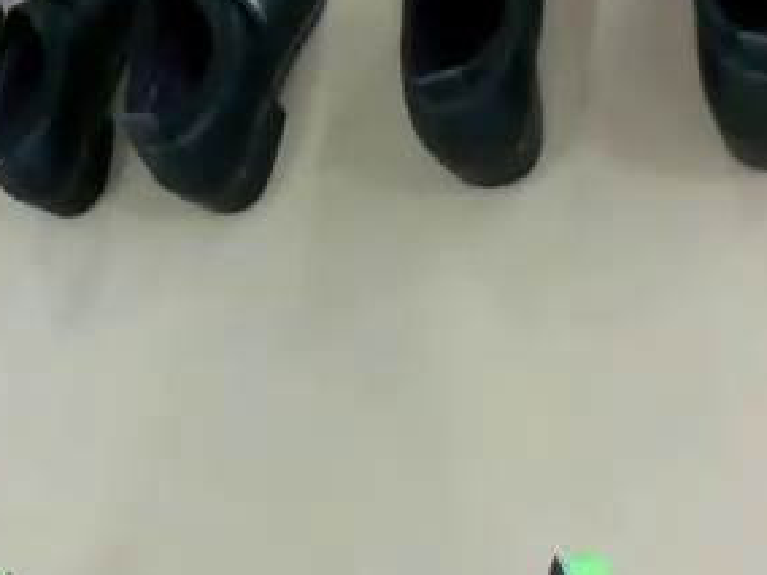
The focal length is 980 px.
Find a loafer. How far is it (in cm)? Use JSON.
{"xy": [228, 17], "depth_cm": 57.0}
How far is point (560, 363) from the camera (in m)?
0.493
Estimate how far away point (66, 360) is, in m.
0.659
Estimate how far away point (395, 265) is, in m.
0.557
